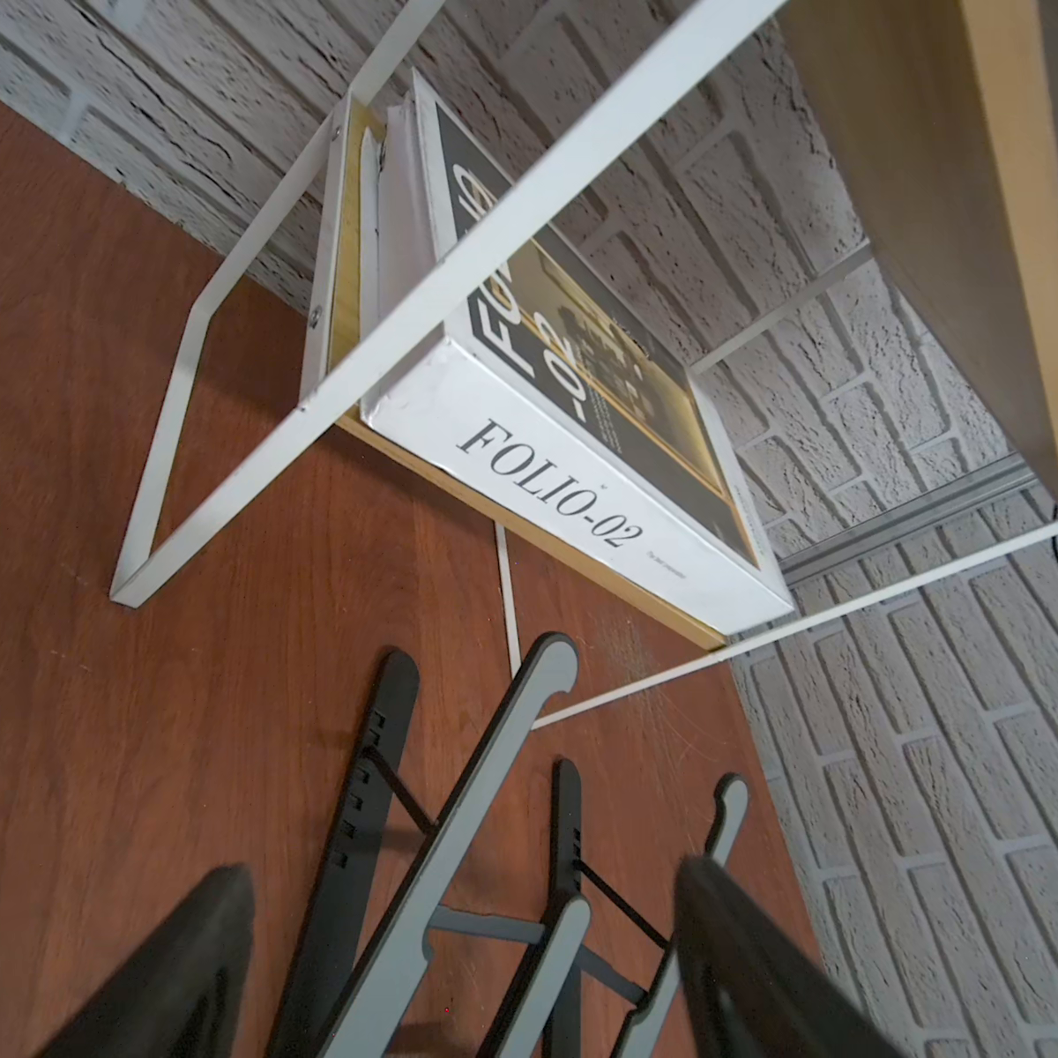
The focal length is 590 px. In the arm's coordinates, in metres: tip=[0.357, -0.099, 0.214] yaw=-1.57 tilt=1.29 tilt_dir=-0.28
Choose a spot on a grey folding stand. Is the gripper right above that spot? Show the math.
Grey folding stand: at (342, 1004)
Going straight down, the gripper lands at: (63, 988)
Offset right in the image ≈ 0.089 m
Offset up in the image ≈ -0.001 m
Image right, in the arm's axes = (cos(yaw), sin(yaw)) = (cos(-1.57), sin(-1.57)) = (0.001, -1.000)
Image up, in the arm's axes = (-sin(yaw), cos(yaw)) = (1.000, 0.001)
Move = offset right · image right + offset up · image up = 0.089 · (0.001, -1.000) + (-0.001) · (1.000, 0.001) = (-0.001, -0.089) m
Target = tip + move = (0.357, -0.099) + (-0.001, -0.089) = (0.356, -0.188) m
Distance to move = √((-0.001)² + (-0.089)²) = 0.089 m
Lined up (within 0.02 m)? 0.089 ≥ 0.02, so no
